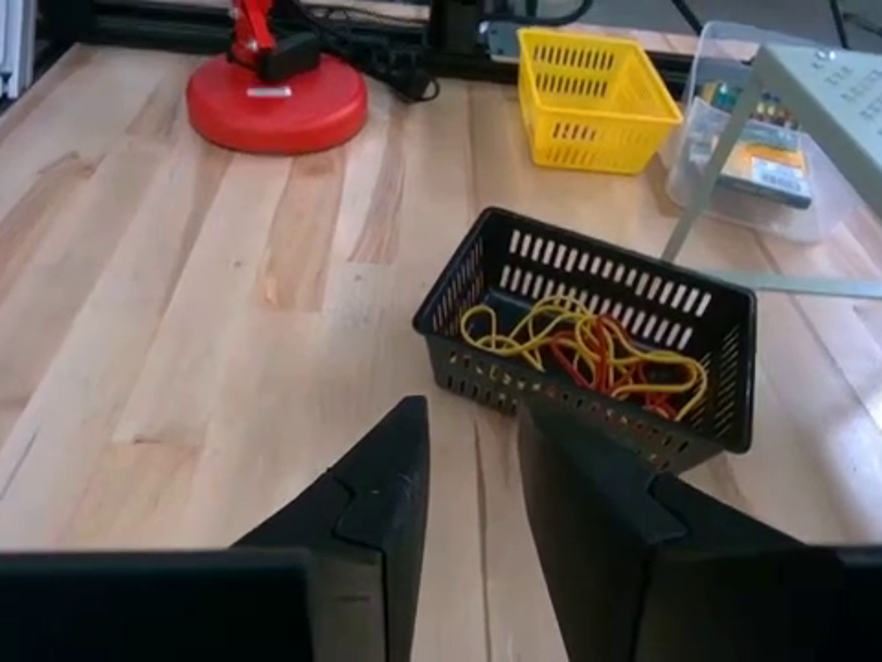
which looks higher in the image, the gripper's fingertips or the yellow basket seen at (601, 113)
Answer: The yellow basket seen at (601, 113).
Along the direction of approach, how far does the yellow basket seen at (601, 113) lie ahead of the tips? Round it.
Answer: Approximately 38 cm.
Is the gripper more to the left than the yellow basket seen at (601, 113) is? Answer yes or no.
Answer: yes
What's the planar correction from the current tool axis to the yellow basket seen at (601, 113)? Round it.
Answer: Right by 12 cm, up by 5 cm.
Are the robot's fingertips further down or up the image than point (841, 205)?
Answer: Down.
